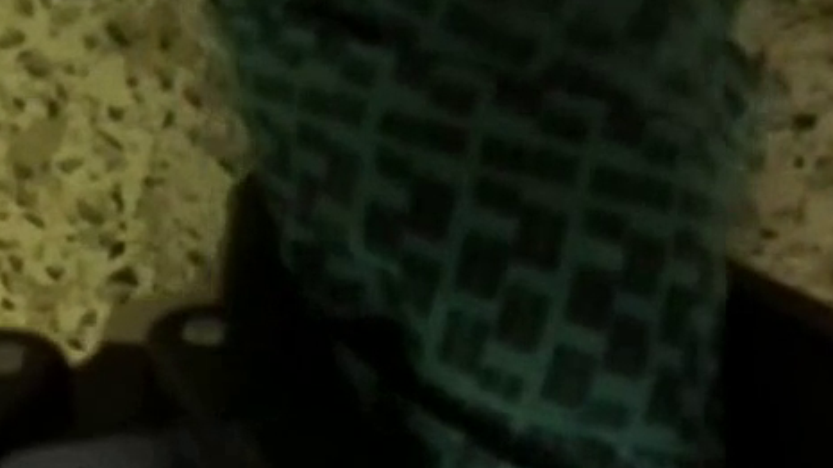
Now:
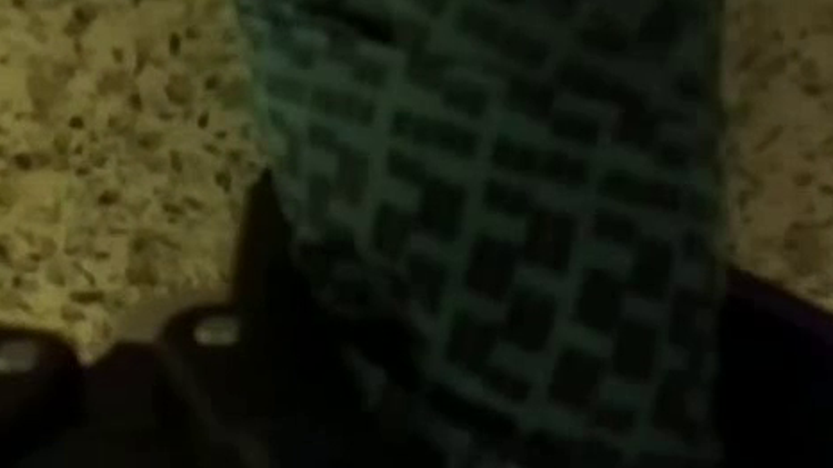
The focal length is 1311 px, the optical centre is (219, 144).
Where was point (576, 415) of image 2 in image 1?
moved
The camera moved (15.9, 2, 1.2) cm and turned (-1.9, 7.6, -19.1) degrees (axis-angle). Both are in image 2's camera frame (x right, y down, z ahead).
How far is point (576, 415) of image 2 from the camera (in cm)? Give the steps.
Same point in image 1: it moved, so can't triangulate
Depth ~ 13.0 cm
